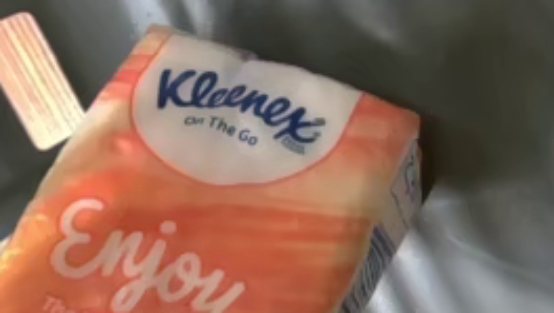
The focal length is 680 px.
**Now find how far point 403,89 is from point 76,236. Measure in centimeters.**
Best guess: 6.2 cm.

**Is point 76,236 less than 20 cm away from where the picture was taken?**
Yes.

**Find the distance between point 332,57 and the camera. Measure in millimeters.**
Roughly 128 mm from the viewpoint.

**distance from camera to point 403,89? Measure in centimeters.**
I'd estimate 12.4 cm.

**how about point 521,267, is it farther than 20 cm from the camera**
No.

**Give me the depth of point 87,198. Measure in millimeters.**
Roughly 107 mm.

